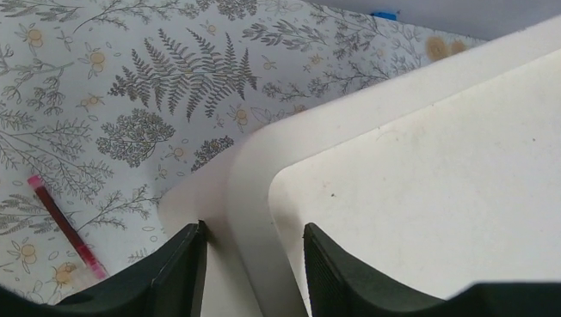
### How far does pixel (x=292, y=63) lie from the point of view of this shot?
444 millimeters

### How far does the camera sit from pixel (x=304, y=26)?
458 millimeters

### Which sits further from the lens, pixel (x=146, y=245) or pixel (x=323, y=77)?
pixel (x=323, y=77)

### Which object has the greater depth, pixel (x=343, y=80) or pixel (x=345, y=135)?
pixel (x=343, y=80)

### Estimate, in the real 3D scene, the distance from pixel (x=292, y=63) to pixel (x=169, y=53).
142 millimeters

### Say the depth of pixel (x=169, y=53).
390 millimeters

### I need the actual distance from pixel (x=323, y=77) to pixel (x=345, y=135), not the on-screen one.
346 millimeters

